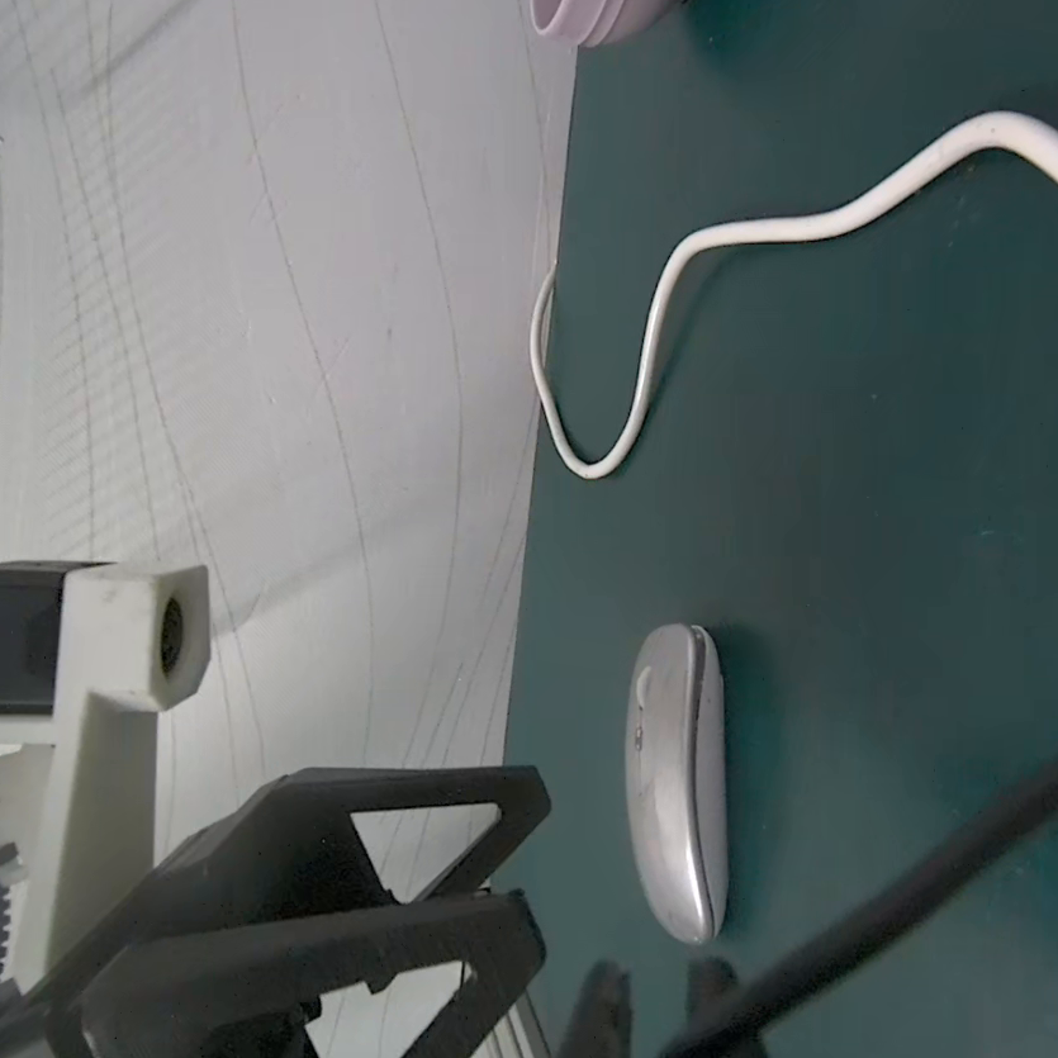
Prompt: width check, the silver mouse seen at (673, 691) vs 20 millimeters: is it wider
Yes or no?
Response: yes

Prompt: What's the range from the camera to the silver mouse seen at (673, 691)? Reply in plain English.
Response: Approximately 322 millimeters.

